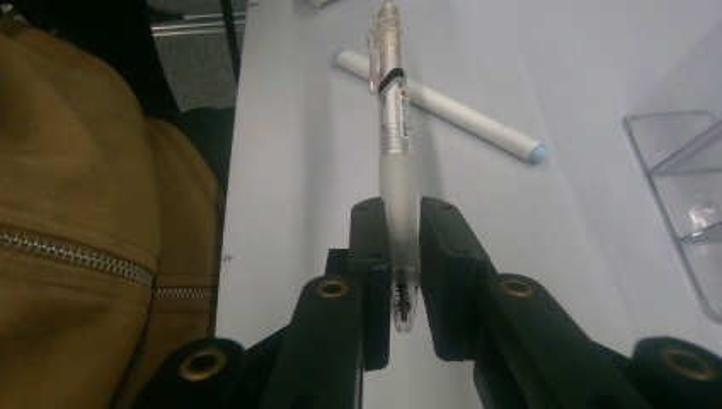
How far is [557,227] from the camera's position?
0.667 ft

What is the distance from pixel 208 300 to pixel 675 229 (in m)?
0.26

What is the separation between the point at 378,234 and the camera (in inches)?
3.30

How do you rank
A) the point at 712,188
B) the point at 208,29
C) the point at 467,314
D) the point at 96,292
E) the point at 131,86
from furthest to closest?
1. the point at 208,29
2. the point at 131,86
3. the point at 712,188
4. the point at 96,292
5. the point at 467,314

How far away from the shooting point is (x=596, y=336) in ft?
0.59

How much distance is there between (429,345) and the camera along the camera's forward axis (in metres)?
0.18

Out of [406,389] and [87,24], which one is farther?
[87,24]

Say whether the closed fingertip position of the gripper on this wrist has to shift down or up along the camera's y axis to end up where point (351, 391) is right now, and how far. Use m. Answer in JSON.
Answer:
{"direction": "down", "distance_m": 0.016}

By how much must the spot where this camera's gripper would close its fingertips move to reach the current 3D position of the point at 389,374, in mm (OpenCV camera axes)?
(5, 71, 61)

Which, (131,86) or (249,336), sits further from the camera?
(131,86)

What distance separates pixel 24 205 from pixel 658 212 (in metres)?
0.31

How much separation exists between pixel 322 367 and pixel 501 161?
0.648 ft

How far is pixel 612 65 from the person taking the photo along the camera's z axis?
0.25m

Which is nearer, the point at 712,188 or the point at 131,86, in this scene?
the point at 712,188

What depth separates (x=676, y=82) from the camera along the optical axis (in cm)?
19.3

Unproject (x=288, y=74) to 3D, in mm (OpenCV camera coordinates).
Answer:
(-48, -89, 248)

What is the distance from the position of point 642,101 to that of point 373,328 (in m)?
0.24

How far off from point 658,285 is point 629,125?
99 millimetres

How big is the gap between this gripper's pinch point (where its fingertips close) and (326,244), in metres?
0.09

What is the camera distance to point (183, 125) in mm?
342

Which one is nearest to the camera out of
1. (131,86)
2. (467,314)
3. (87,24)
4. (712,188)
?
(467,314)

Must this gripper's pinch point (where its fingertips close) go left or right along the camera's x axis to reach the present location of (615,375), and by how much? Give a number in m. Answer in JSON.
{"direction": "right", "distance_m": 0.025}

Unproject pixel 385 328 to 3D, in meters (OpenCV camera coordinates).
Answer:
(0.005, 0.025, 0.075)

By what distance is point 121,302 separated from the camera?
0.534 ft

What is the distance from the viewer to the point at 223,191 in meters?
0.27

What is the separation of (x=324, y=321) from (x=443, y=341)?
3.1cm

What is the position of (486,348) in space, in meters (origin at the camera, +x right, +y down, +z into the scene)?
(0.024, 0.027, 0.070)
